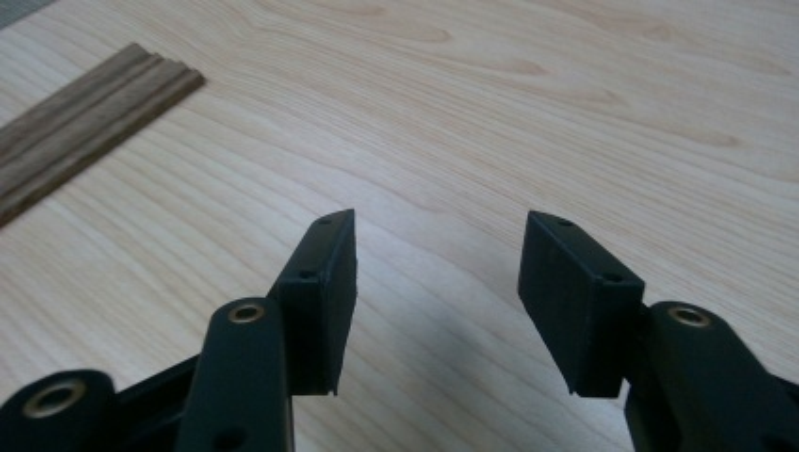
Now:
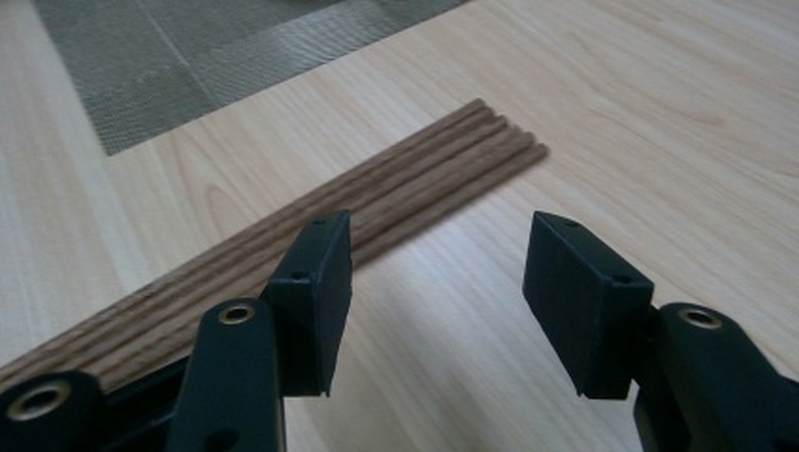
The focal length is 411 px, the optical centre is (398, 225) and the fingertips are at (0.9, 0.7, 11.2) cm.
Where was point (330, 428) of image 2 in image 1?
out of view
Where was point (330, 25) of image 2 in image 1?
out of view
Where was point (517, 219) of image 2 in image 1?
[175, 150]
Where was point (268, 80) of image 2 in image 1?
out of view
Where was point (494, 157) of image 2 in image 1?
[139, 93]
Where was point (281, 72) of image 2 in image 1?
out of view
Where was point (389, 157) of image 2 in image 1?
[23, 121]
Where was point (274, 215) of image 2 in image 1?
out of view
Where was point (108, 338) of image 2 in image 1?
out of view
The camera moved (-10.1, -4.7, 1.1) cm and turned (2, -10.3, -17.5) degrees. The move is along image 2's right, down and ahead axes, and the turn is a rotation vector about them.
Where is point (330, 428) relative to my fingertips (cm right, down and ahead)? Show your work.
Same point in image 1: out of view, so can't triangulate
Depth by eye ≈ 13.0 cm
Right of the camera = (x - centre x) · depth / focal length = (330 - 398) · 13.0 / 411 = -2.2 cm
Down from the camera = (y - centre y) · depth / focal length = (428 - 225) · 13.0 / 411 = 6.4 cm
From the fingertips = (right, down, depth) - fingertips = (-2.2, 6.4, 13.0) - (0.9, 0.7, 11.2) = (-3.1, 5.7, 1.8) cm
Would the fingertips close on that exact spot? no
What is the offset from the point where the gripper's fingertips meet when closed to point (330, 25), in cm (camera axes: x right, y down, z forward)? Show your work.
Same point in image 1: out of view, so can't triangulate
Depth by eye ≈ 25.4 cm
Right of the camera = (x - centre x) · depth / focal length = (330 - 398) · 25.4 / 411 = -4.2 cm
Down from the camera = (y - centre y) · depth / focal length = (25 - 225) · 25.4 / 411 = -12.4 cm
From the fingertips = (right, down, depth) - fingertips = (-4.2, -12.4, 25.4) - (0.9, 0.7, 11.2) = (-5.1, -13.1, 14.2) cm
Would the fingertips close on that exact spot? no
